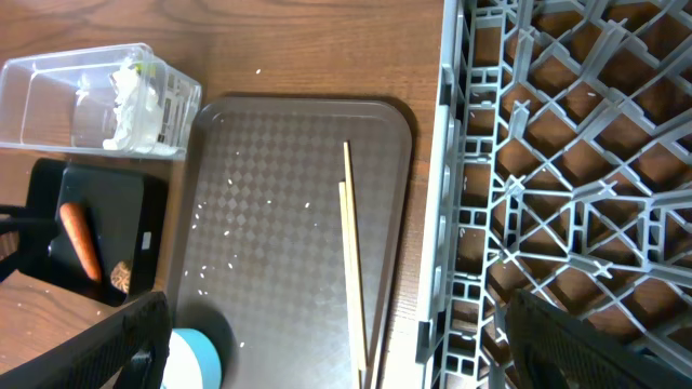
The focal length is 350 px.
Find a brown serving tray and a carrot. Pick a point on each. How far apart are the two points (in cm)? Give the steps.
Brown serving tray: pixel (292, 216), depth ≈ 41.3 cm
Carrot: pixel (79, 240), depth ≈ 52.9 cm
Difference in the image plane ≈ 34.5 cm
Depth difference = 52.9 - 41.3 = 11.6 cm
Distance = √(difference in the image plane² + depth difference²) = √(34.5² + 11.6²) = 36.4 cm
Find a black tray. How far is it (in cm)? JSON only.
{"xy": [119, 195], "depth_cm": 53.7}
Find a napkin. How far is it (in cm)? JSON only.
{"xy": [133, 97], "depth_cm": 41.1}
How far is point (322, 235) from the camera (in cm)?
39.5
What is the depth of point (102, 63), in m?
0.476
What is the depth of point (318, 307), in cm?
38.9
